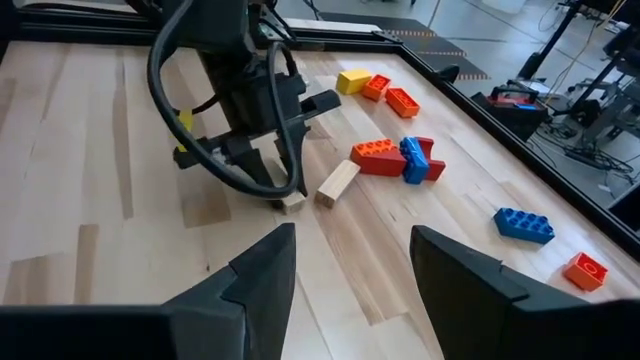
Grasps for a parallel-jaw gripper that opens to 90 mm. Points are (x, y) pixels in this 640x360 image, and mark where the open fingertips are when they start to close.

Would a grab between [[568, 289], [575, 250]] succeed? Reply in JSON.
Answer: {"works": true}

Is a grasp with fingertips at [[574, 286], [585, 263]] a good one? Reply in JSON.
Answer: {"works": true}

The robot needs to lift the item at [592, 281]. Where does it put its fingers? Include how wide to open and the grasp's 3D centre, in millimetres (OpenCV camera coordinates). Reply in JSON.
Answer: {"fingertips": [[552, 255], [609, 296]], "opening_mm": 67, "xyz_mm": [301, 113, 382]}

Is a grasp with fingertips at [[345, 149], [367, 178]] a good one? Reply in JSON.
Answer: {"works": true}

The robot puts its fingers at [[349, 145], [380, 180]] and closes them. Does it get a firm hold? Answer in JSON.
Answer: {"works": true}

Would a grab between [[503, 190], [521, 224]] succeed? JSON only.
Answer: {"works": false, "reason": "finger_hits_object"}

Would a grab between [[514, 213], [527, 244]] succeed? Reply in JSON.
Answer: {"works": true}

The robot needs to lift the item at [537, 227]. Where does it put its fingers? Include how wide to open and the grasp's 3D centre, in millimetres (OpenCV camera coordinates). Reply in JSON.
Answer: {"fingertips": [[496, 205], [510, 243]], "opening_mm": 65, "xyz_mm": [229, 57, 419]}

